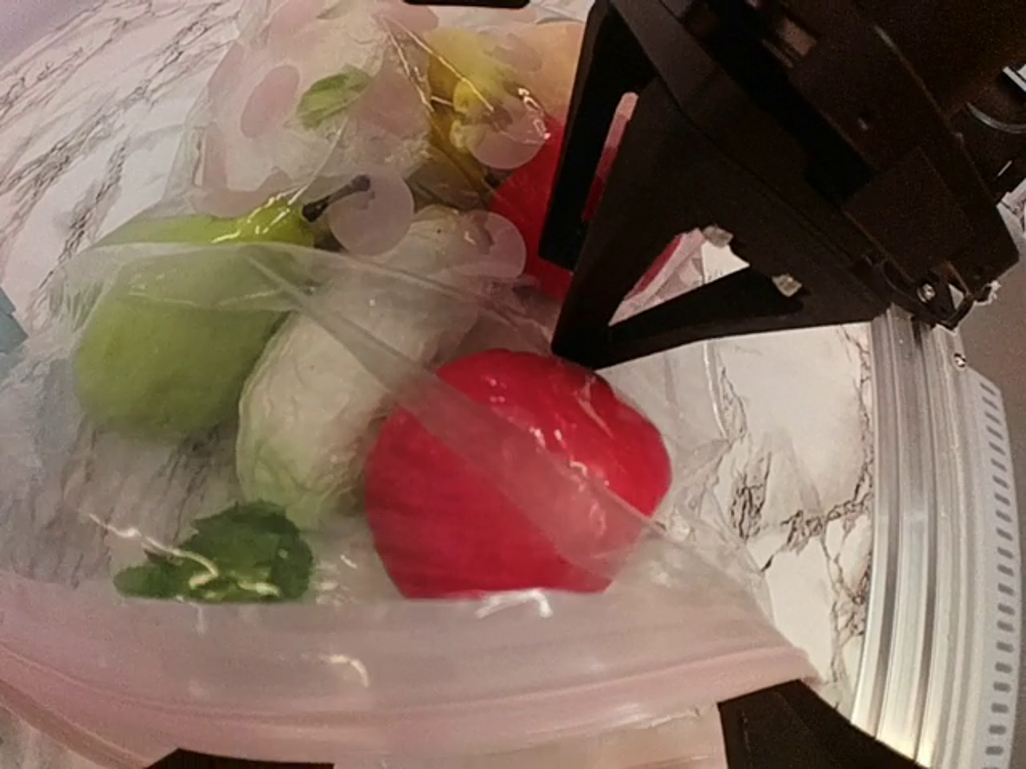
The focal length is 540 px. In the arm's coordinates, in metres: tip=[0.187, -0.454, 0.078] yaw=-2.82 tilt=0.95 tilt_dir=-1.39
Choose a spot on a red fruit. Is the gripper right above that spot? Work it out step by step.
Red fruit: pixel (451, 537)
Going straight down, the gripper lands at: (489, 678)
Offset right in the picture ≈ -0.015 m
Offset up in the picture ≈ 0.028 m
Picture right, in the arm's axes = (cos(yaw), sin(yaw)) = (cos(-2.82), sin(-2.82)) = (-0.949, -0.316)
Picture up, in the arm's axes = (-sin(yaw), cos(yaw)) = (0.316, -0.949)
Move = offset right × picture right + offset up × picture up = -0.015 × (-0.949, -0.316) + 0.028 × (0.316, -0.949) = (0.023, -0.022) m
New position = tip + move = (0.187, -0.454) + (0.023, -0.022) = (0.210, -0.476) m
Distance to move = √(0.023² + (-0.022)²) = 0.032 m
Lined up (within 0.02 m)? 0.032 ≥ 0.02, so no
